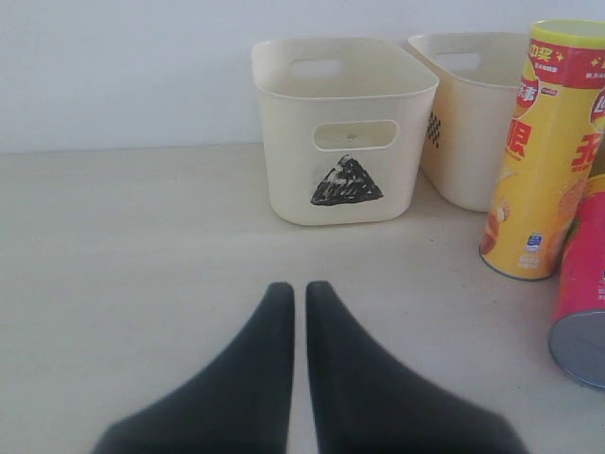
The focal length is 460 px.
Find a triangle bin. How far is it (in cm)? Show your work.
Pixel: (341, 113)
Edges: (263, 135), (426, 124)
Apparent span = sqrt((426 - 263)^2 + (135 - 124)^2) = 163 px
True span: about 15.4 cm
Depth = focal length * true span / apparent span = 460 * 15.4 / 163 = 43.5 cm
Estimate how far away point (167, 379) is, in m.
0.324
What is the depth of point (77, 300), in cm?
39.1
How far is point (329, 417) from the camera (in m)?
0.070
